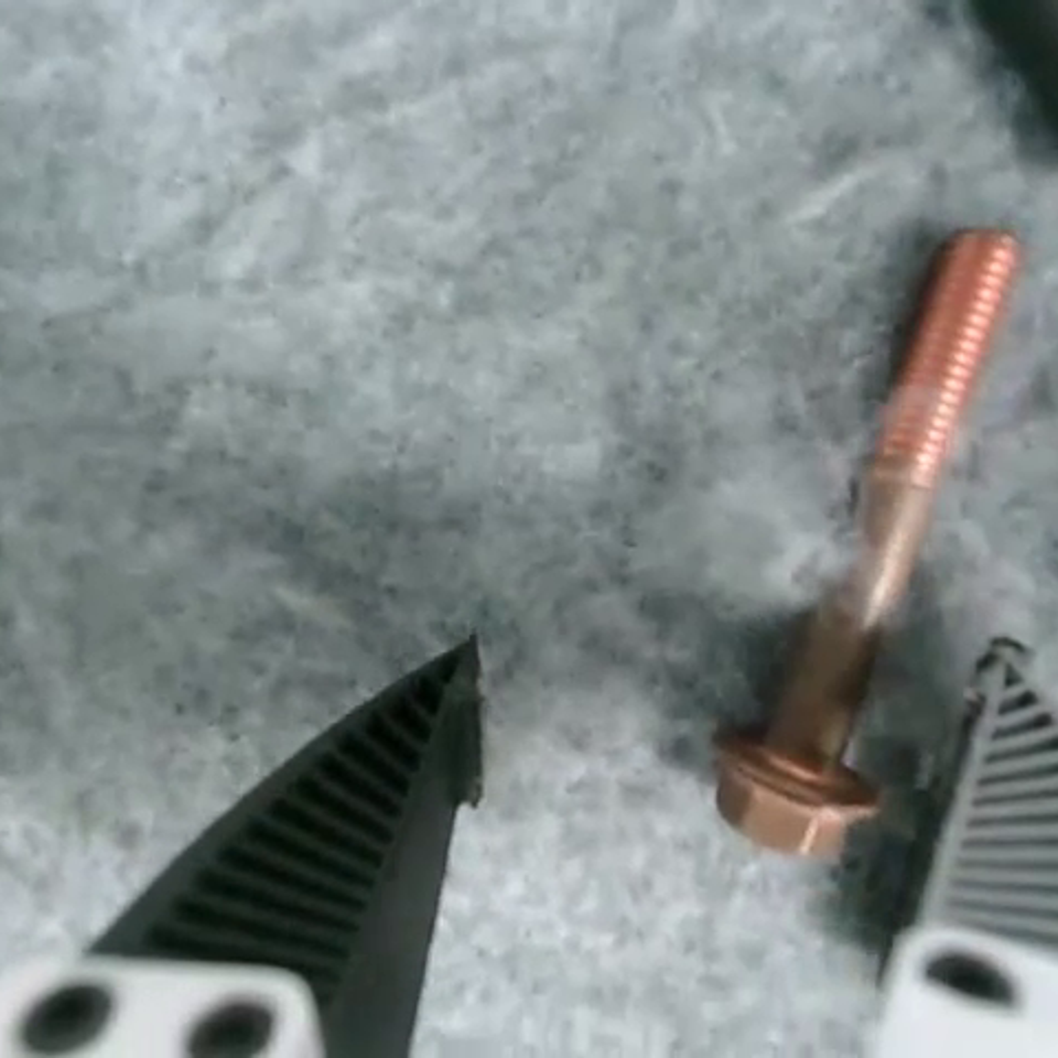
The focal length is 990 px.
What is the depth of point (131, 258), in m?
0.12
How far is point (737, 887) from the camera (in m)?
0.13
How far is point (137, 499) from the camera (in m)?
0.12
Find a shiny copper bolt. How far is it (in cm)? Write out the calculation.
Pixel: (873, 552)
Edge pixels: (778, 848), (919, 304)
Apparent size = √((919 - 778)² + (848 - 304)²) = 562 px
Physical size ≈ 6.5 cm
Depth = focal length · physical size / apparent size = 990 · 6.5 / 562 = 11.5 cm
